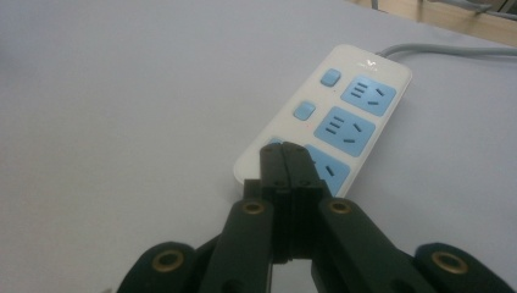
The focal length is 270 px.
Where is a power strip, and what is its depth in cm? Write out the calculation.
Location: (333, 117)
Edges: (284, 107), (367, 154)
Size in the image = sqrt((367 - 284)**2 + (154 - 107)**2) = 95 px
Physical size ~ 6.8 cm
Depth = focal length * physical size / size in the image = 270 * 6.8 / 95 = 19.3 cm
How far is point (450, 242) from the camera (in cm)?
17.3
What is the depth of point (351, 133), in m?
0.184
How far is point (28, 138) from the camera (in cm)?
22.7
